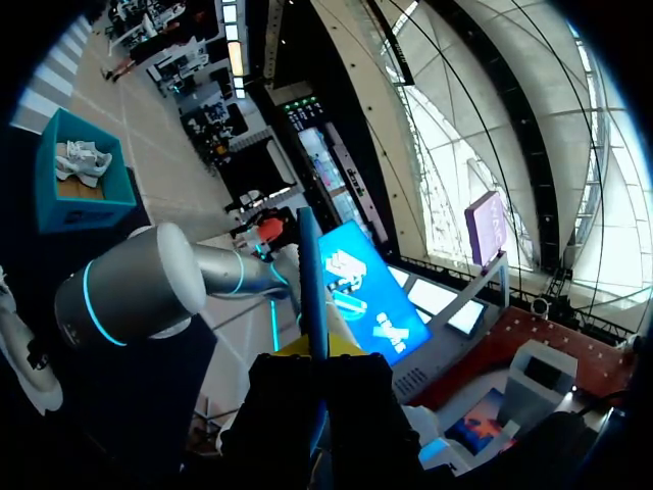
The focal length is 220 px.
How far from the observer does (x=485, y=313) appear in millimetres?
2303

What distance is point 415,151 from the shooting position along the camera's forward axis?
5426 millimetres

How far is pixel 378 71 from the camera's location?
4631mm

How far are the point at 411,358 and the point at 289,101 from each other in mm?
7337

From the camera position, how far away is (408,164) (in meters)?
5.793

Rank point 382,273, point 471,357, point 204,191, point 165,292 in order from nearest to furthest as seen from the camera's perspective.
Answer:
point 165,292
point 382,273
point 471,357
point 204,191

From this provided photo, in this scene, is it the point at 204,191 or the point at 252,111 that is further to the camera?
the point at 252,111

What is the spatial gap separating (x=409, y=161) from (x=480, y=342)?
17.612 ft

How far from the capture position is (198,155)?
5.363m

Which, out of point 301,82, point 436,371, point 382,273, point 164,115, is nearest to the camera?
point 382,273

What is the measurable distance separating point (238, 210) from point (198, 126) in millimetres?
3215

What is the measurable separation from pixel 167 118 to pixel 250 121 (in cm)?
294.5

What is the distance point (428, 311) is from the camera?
312.0cm

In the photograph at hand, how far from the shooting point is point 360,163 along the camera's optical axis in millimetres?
6219

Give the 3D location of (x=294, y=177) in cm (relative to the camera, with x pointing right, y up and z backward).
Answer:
(-98.6, 237.6, -672.0)

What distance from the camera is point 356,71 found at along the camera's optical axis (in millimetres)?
4553

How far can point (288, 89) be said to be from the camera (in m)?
5.525

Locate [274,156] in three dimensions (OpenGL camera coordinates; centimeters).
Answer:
(-160.6, 301.9, -640.6)

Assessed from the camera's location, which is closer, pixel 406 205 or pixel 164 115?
pixel 164 115

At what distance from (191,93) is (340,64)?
4.508 metres

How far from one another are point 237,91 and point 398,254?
768.1 centimetres

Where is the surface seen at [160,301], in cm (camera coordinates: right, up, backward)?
(-13.4, -4.2, -13.6)
